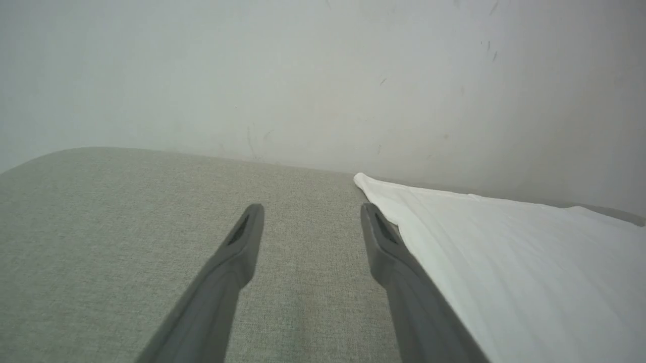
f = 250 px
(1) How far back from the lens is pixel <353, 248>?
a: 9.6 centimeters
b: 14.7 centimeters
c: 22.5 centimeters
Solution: c
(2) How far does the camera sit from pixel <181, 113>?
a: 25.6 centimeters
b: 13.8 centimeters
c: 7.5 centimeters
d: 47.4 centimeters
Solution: d
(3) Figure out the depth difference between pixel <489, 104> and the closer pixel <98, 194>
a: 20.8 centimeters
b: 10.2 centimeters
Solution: a
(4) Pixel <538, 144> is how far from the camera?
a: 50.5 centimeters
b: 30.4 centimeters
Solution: a
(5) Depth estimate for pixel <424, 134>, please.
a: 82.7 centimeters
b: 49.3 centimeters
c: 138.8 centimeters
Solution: b
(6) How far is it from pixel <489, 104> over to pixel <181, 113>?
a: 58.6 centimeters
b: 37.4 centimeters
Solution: a
